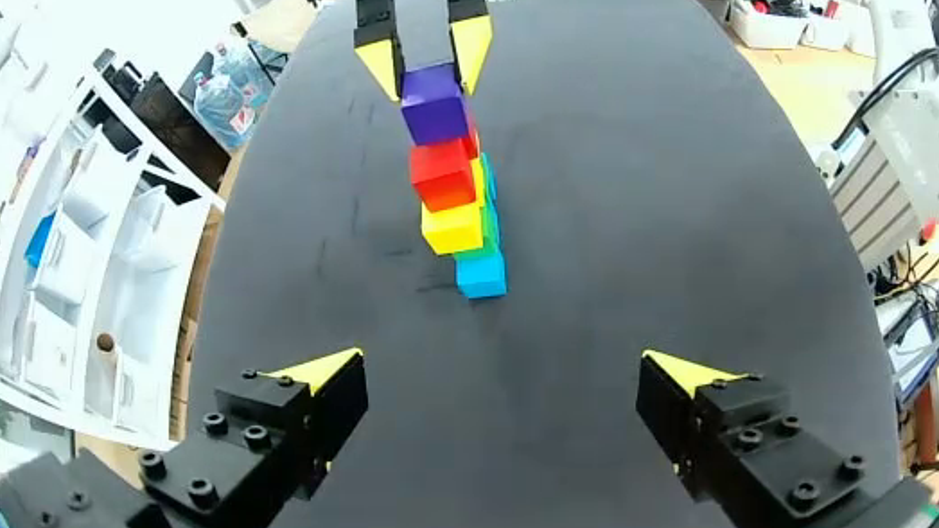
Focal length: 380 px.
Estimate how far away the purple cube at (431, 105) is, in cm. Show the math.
Real size: about 3.1 cm
Edges: (402, 112), (462, 98)
Size in pixels = sqrt((462 - 402)^2 + (112 - 98)^2) = 62 px
Distance from the camera = focal length * real size / size in pixels = 380 * 3.1 / 62 = 19.0 cm
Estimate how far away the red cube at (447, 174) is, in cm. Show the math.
Real size: about 3.4 cm
Edges: (410, 174), (471, 174)
Size in pixels = 471 - 410 = 61 px
Distance from the camera = focal length * real size / size in pixels = 380 * 3.4 / 61 = 21.2 cm
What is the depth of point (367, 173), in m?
0.375
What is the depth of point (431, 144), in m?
0.210
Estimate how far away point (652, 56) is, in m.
0.393
